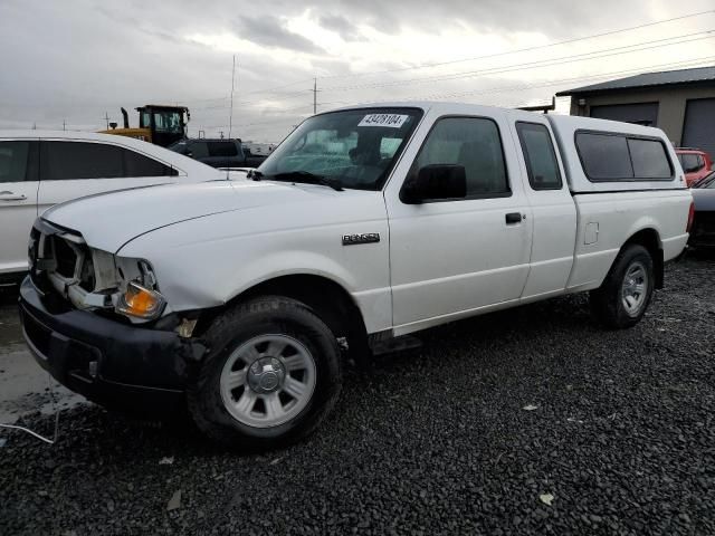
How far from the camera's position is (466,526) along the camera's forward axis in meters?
2.38

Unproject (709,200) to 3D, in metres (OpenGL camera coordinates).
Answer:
(5.47, 1.05, -8.75)

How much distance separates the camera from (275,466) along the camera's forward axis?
2.81m

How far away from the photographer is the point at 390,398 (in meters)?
3.61

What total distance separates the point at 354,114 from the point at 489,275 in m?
1.45

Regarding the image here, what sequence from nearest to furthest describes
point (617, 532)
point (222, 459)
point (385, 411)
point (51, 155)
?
point (617, 532), point (222, 459), point (385, 411), point (51, 155)

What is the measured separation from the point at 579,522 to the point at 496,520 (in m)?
0.36

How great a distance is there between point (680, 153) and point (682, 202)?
1002 cm

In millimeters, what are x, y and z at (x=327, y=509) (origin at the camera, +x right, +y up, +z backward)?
(-130, -1058, -2467)

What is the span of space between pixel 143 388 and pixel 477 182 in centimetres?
245

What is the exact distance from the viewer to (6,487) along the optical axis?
2580 millimetres

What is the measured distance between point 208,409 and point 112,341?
541mm

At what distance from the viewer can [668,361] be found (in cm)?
439

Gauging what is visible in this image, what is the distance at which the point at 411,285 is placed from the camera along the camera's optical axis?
11.1 feet

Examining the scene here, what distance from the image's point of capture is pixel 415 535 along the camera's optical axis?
232 centimetres

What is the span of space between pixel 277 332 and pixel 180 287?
1.76 feet

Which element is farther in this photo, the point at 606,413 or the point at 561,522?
the point at 606,413

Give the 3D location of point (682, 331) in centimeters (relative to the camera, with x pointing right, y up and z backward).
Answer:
(299, -58, -519)

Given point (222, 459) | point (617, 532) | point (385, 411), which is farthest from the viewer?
point (385, 411)

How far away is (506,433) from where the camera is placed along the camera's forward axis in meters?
3.16

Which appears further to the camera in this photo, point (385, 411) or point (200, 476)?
point (385, 411)

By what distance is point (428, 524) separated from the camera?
2.39 meters
